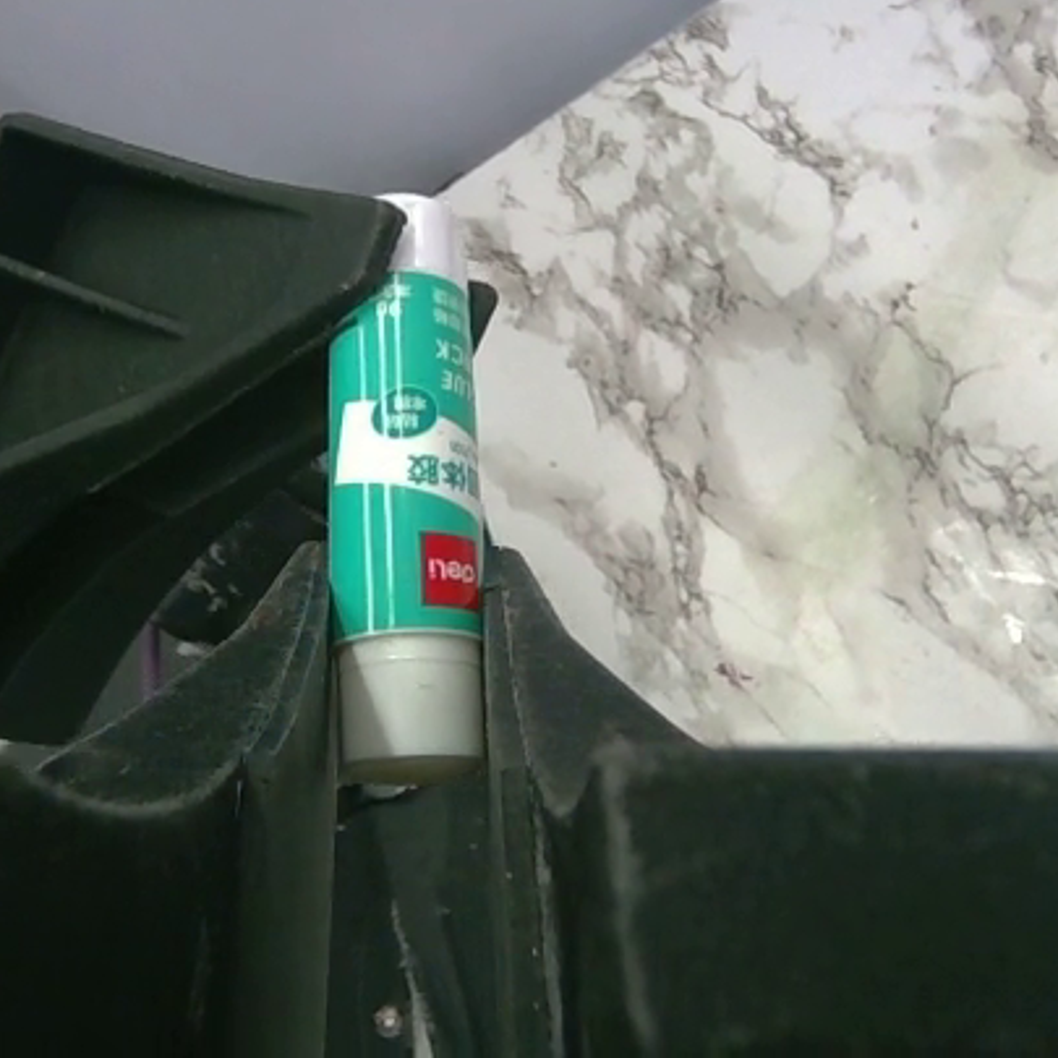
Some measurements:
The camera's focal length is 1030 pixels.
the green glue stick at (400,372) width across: 1.8 cm
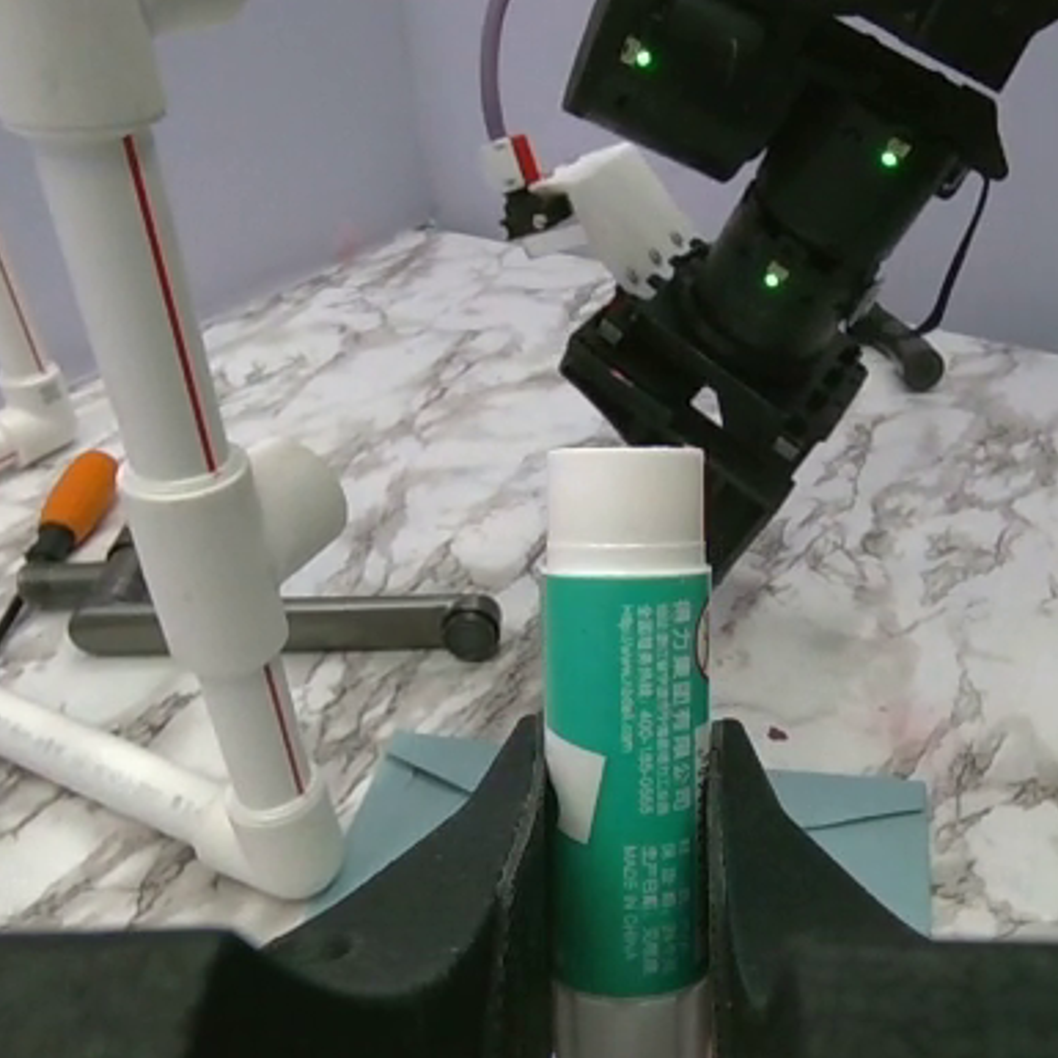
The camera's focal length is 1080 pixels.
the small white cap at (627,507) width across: 1.6 cm
